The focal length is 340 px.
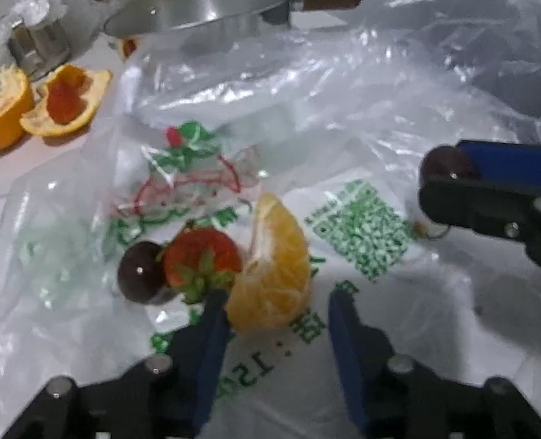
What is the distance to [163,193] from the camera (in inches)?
5.99

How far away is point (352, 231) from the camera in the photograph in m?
0.165

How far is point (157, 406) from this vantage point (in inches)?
2.60

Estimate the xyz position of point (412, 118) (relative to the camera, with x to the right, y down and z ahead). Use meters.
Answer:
(0.073, -0.052, 0.159)

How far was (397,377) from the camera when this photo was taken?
0.230 feet

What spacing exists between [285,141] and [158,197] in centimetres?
6.6

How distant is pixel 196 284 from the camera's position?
0.422ft

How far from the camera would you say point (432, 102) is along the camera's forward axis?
152 millimetres

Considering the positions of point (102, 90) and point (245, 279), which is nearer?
point (245, 279)

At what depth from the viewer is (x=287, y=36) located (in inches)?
5.71

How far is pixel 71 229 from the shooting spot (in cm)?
12.1

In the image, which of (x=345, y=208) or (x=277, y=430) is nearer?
(x=277, y=430)

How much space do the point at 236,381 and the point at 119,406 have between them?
0.230 ft

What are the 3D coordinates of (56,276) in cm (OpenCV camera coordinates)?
(-8.5, 2.3, 11.4)

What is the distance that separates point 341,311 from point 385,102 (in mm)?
107

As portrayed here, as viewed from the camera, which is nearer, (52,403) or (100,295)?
(52,403)

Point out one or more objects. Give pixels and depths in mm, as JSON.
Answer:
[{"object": "peeled orange chunk", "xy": [272, 272], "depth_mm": 126}, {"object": "metal pan", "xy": [219, 8], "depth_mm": 276}, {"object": "strawberry", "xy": [202, 260], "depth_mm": 130}]
